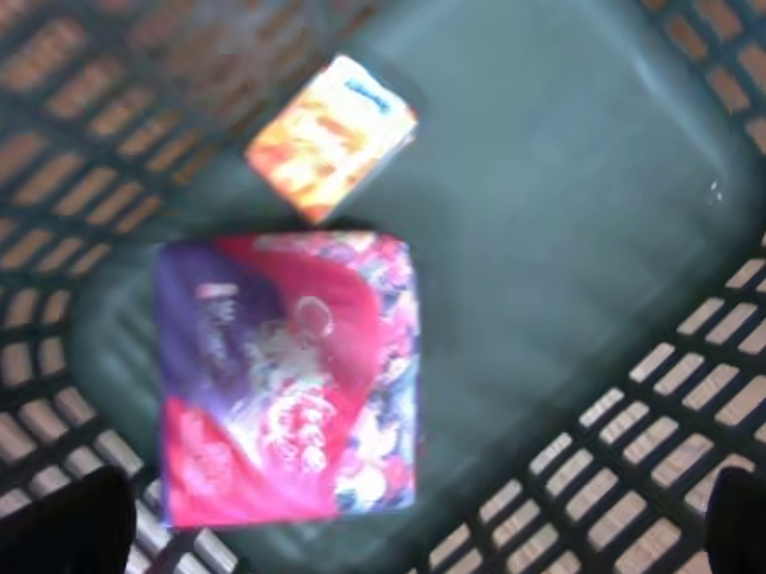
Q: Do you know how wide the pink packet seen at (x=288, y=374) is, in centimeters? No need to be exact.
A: 11 cm
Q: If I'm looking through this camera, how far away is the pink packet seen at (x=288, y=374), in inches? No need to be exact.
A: 9 in
